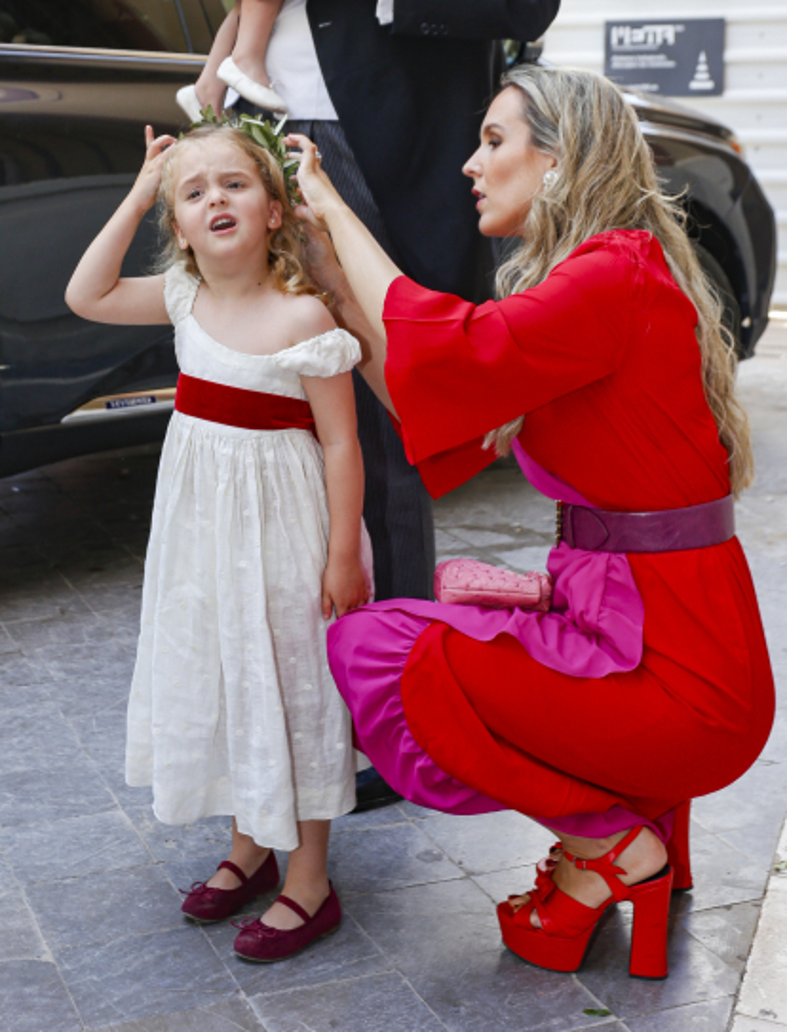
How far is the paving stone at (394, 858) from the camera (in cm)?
252.7
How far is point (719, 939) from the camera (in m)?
2.289
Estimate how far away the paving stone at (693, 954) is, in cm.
214.8
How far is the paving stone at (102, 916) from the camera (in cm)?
235.7
